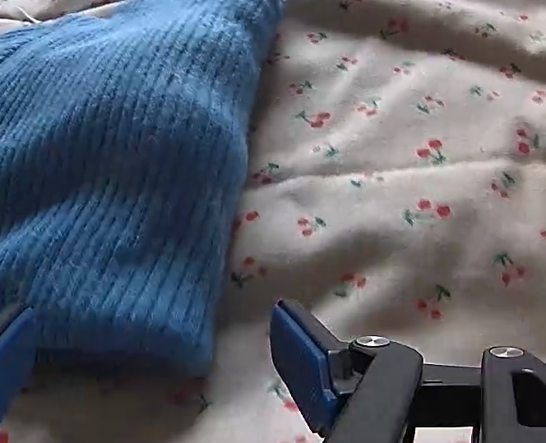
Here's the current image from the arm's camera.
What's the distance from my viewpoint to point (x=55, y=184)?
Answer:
23.8cm.
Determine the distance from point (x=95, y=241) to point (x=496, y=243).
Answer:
15.3cm.
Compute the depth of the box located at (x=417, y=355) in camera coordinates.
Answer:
I don't see the box anywhere in the frame.
